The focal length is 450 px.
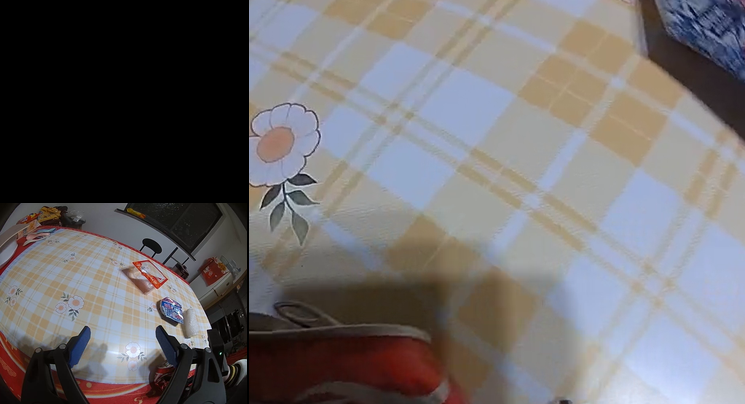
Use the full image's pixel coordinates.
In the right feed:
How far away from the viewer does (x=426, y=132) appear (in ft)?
0.52

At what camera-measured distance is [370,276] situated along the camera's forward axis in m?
0.14

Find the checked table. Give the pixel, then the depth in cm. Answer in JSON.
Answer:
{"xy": [474, 170], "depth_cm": 15.0}

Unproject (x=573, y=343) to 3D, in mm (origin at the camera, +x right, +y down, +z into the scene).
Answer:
(23, 40, 126)

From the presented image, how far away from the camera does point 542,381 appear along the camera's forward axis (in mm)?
123

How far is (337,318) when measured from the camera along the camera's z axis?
0.13 m

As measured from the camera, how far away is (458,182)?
0.15 m

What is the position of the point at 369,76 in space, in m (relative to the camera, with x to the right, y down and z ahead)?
(-0.048, -0.051, 0.171)

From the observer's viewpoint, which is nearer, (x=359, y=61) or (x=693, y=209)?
(x=693, y=209)

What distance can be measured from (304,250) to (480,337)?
0.223ft

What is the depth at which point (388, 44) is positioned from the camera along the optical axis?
17.7 centimetres

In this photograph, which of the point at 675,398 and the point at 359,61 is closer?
the point at 675,398

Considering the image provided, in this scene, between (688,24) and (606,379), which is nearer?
(606,379)

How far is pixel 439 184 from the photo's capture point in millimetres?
149

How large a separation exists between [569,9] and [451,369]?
0.15m

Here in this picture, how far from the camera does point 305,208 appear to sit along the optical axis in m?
0.15

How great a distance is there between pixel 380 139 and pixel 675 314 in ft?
0.38

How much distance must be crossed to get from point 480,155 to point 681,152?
0.07 meters
